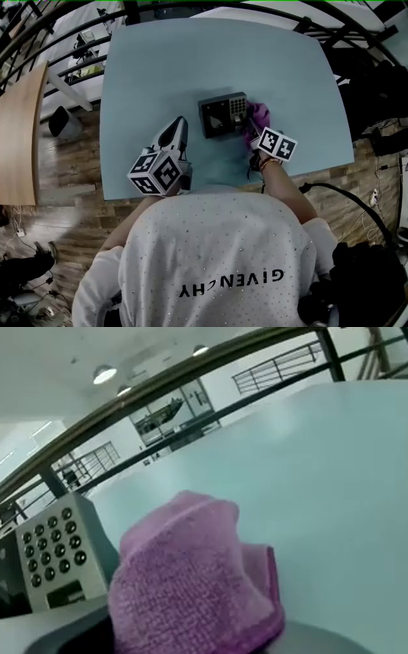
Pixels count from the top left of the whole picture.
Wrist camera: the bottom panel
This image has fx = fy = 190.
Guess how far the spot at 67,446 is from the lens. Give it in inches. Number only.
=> 23.7
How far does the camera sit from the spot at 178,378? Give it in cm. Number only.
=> 62.2
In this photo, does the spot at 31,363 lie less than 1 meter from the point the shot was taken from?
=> no
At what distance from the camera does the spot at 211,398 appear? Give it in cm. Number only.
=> 701.8
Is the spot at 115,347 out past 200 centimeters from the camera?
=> yes
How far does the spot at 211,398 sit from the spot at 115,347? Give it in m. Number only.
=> 4.114
